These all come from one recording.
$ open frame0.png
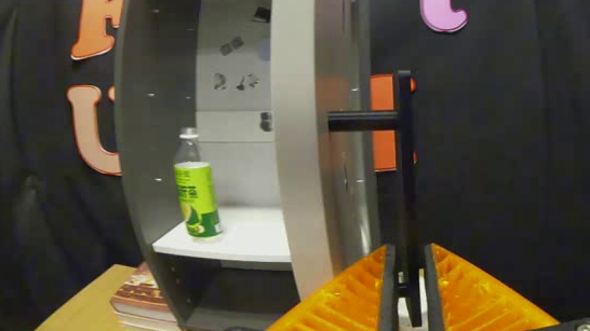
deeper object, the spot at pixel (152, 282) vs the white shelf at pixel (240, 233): The spot at pixel (152, 282)
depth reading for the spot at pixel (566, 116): 32.0 inches
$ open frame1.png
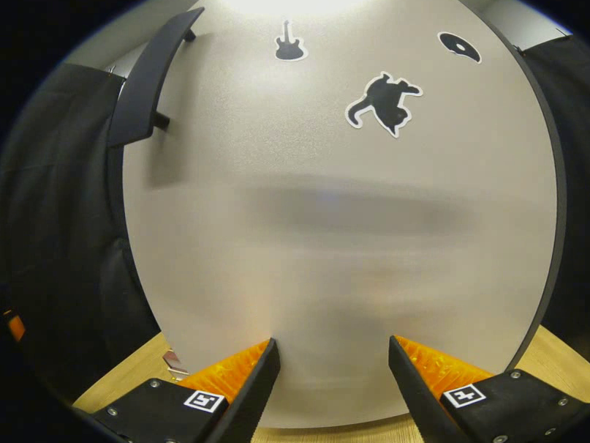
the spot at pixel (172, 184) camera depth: 5.9 inches
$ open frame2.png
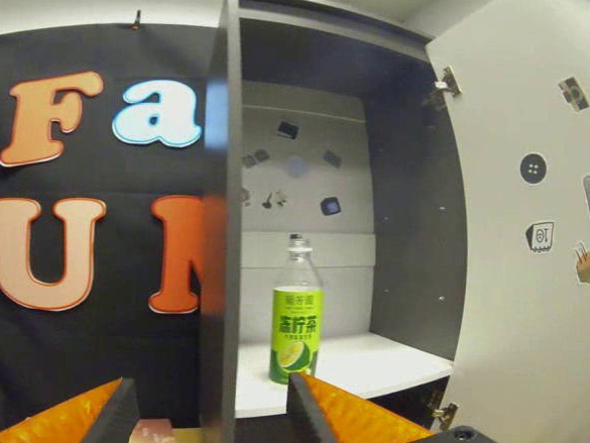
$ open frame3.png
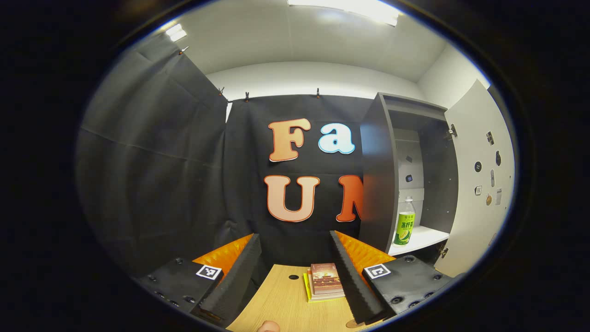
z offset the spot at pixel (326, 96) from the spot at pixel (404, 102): 22.9 inches
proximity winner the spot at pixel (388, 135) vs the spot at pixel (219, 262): The spot at pixel (219, 262)
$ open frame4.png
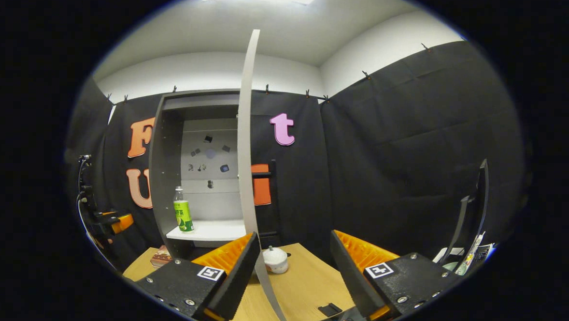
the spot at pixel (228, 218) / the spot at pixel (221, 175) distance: 10.9 inches
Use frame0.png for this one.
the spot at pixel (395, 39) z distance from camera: 35.5 inches
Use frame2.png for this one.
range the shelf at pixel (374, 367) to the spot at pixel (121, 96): 36.4 inches
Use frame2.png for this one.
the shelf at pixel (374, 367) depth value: 17.9 inches
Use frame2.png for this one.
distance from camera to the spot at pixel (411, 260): 23.1 inches
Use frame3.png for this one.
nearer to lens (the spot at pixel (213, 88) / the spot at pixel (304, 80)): The spot at pixel (213, 88)
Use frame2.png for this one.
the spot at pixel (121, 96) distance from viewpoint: 28.7 inches
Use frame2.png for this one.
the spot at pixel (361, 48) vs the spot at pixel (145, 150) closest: The spot at pixel (361, 48)
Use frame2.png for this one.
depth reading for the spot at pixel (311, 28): 18.0 inches
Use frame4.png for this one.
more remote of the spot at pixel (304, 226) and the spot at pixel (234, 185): The spot at pixel (304, 226)
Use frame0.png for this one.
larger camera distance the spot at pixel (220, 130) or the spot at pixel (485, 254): The spot at pixel (485, 254)
